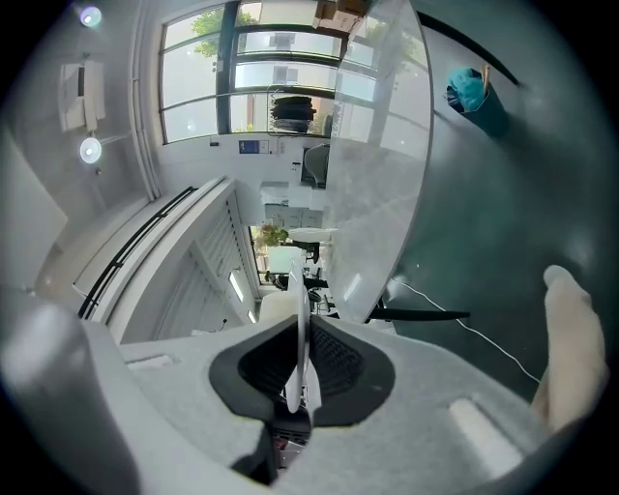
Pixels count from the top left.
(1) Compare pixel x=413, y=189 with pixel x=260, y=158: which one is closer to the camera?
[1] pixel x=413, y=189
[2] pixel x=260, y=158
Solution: [1]
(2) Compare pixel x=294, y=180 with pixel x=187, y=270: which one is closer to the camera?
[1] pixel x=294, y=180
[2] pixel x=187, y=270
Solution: [2]
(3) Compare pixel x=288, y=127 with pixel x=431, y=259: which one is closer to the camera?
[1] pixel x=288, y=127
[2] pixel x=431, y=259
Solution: [2]
